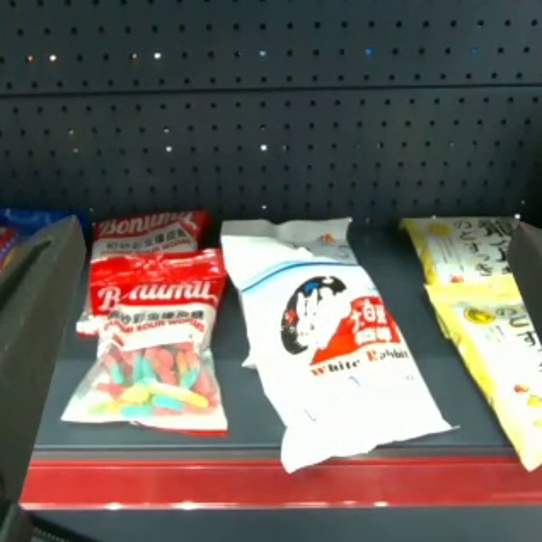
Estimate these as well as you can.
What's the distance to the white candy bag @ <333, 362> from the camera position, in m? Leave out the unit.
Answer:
0.455
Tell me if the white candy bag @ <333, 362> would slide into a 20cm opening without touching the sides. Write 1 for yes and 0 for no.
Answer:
1
